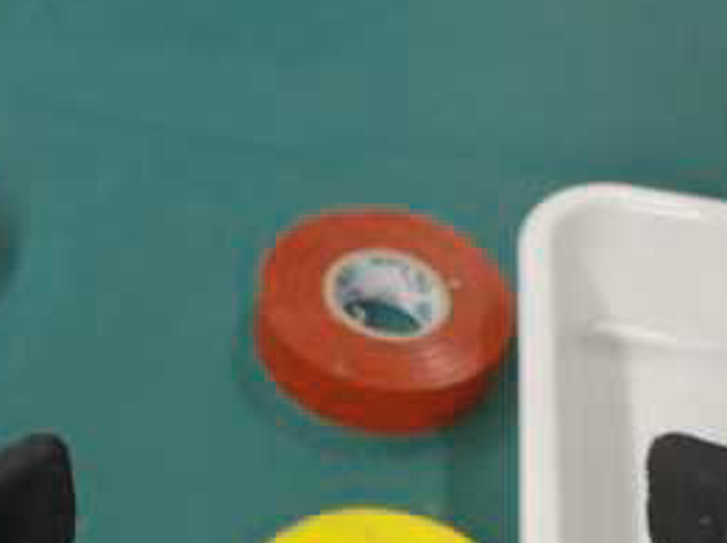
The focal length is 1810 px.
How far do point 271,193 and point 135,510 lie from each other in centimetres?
13.2

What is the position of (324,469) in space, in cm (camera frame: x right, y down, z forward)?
(-1.0, 5.2, 47.8)

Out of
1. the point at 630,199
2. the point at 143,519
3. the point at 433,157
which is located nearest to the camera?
the point at 143,519

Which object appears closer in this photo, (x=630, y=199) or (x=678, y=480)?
(x=678, y=480)

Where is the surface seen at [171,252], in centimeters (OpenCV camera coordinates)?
(-5.6, -0.6, 52.8)

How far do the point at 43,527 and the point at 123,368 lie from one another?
348 millimetres

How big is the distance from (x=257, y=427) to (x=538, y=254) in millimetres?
90

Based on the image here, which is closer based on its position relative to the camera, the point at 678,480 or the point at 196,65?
the point at 678,480

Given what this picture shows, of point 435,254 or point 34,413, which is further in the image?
point 435,254

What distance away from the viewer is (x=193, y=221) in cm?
53.9

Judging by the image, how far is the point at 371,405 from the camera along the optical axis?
1.588ft

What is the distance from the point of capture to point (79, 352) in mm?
494

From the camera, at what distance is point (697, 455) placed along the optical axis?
0.144 m

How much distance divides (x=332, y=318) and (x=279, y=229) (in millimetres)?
58

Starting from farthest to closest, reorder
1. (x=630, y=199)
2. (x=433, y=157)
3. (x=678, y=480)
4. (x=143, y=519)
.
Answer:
1. (x=433, y=157)
2. (x=630, y=199)
3. (x=143, y=519)
4. (x=678, y=480)

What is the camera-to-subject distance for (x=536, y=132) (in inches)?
23.54

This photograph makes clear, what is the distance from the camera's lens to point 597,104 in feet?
2.018

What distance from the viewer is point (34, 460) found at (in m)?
0.142

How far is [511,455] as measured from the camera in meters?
0.492

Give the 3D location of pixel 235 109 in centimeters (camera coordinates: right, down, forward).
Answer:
(-4.1, -5.1, 58.0)

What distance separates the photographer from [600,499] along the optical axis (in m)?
0.484

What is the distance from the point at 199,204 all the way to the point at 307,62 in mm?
84

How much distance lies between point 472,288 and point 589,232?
37 mm
